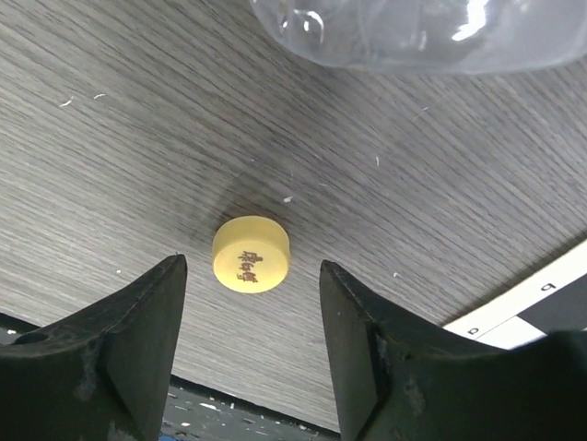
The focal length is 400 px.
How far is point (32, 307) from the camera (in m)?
0.181
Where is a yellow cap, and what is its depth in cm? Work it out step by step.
Position in the image: (252, 239)
Edges: (213, 254), (289, 254)
Size in pixels = 289 - 213 = 76 px
True size ≈ 2.8 cm
Depth = focal length × true size / size in pixels = 400 × 2.8 / 76 = 14.7 cm
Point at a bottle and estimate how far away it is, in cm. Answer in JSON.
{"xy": [381, 36], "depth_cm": 10.9}
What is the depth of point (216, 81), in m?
0.117
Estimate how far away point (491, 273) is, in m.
0.168
